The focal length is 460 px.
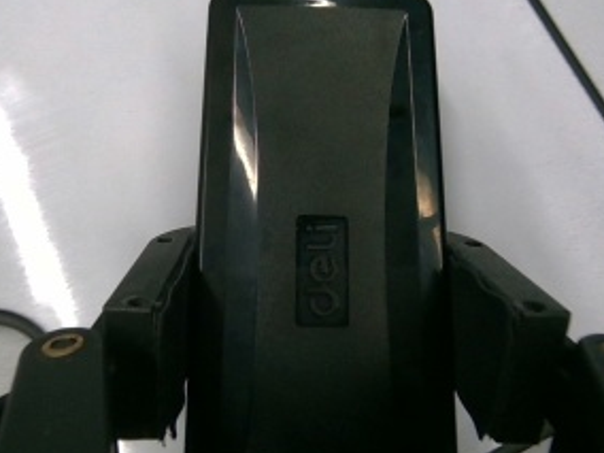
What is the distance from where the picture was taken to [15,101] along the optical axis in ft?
0.39

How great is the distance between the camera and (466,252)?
8.2cm

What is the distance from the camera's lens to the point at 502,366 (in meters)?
0.07

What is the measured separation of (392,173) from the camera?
0.272ft

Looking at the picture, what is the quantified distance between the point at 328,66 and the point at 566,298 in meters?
0.09

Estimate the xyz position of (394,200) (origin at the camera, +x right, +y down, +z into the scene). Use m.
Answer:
(0.016, -0.004, 0.082)

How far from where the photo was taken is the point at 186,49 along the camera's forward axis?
0.13 metres

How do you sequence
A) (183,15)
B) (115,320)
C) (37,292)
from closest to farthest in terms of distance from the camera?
(115,320) → (37,292) → (183,15)

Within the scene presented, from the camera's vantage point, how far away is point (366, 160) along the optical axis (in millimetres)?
83

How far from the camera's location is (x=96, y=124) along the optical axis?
0.393ft

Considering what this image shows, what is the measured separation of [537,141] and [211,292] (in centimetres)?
10.5

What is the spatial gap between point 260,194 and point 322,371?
0.03m

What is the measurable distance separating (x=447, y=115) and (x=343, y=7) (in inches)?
2.19

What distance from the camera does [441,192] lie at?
0.08 meters

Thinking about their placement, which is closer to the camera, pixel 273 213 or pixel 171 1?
pixel 273 213

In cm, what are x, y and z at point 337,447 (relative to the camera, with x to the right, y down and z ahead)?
(0.5, 3.4, 7.1)

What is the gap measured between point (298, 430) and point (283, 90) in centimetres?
5.8

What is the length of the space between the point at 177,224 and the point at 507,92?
9.9 centimetres

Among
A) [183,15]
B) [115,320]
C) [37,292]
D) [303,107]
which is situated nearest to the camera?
[115,320]

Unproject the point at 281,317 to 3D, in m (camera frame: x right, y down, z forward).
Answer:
(-0.003, 0.015, 0.075)

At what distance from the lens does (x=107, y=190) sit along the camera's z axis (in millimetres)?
117

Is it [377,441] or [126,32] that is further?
[126,32]

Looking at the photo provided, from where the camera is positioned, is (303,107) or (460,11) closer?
(303,107)
